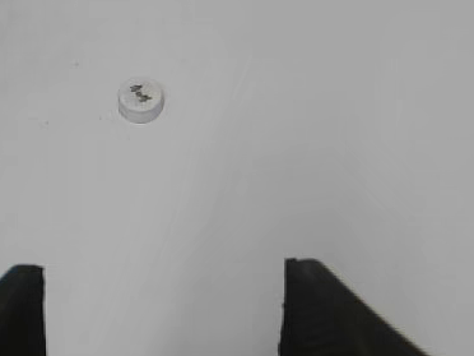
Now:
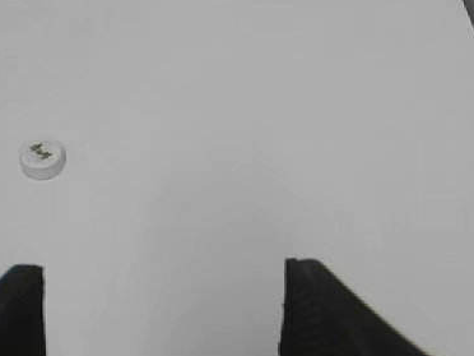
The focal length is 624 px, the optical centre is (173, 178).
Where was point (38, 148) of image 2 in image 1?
[138, 90]
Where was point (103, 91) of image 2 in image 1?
[213, 37]
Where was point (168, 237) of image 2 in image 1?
[256, 207]
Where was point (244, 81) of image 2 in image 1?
[365, 50]
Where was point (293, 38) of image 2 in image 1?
[430, 10]
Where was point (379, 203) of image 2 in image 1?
out of view
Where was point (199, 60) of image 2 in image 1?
[320, 19]
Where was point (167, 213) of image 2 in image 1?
[259, 181]
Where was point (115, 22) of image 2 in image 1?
out of view
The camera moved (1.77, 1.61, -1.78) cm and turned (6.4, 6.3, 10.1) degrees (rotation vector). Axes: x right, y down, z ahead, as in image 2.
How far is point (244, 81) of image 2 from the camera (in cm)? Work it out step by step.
In image 1: (365, 50)
Lens distortion: small
Without the rotation = (365, 50) rotated by (-6.4, -6.3, -10.1) degrees = (271, 99)
Parallax in x = 271 - 244 = 27 px
Pixels from centre = 271 - 173 = 98 px
Depth = (focal length * move right - pixels from centre * move ahead) / parallax = (624 * 1.77 - 98 * (-1.78)) / 27 = (1104.48 - (-174.44)) / 27 = 1278.92 / 27 = 47.4 cm
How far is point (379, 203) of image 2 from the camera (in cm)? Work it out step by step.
In image 1: out of view, so can't triangulate
Depth: about 40.6 cm
